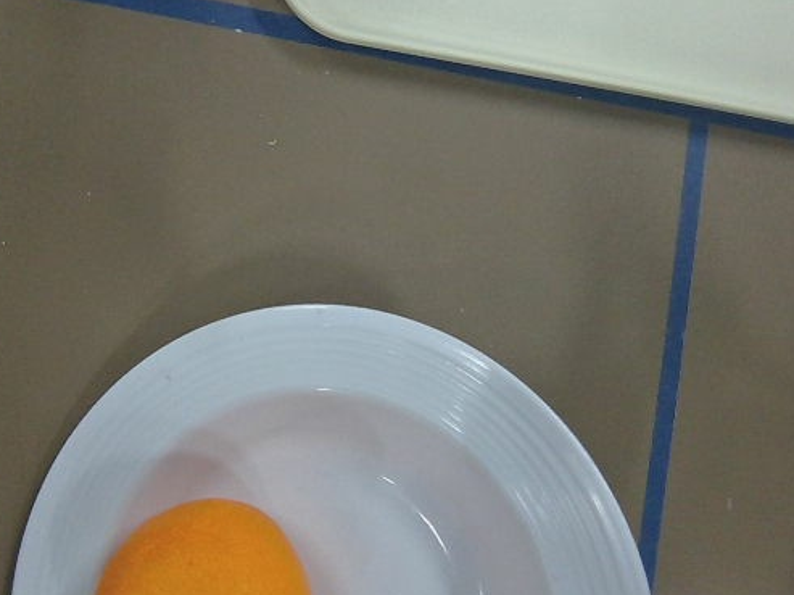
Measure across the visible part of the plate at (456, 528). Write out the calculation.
Actual size ~ 22.7 cm
Edges: (39, 492), (609, 492)
Apparent size = 609 - 39 = 570 px
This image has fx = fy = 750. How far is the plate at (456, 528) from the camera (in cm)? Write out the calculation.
Depth = focal length * actual size / apparent size = 750 * 22.7 / 570 = 29.9 cm
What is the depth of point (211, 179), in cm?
29.9
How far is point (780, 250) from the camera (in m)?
0.353
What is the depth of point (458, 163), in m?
0.320
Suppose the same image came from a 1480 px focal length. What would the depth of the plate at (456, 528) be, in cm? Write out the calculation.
Depth = focal length * actual size / apparent size = 1480 * 22.7 / 570 = 58.9 cm
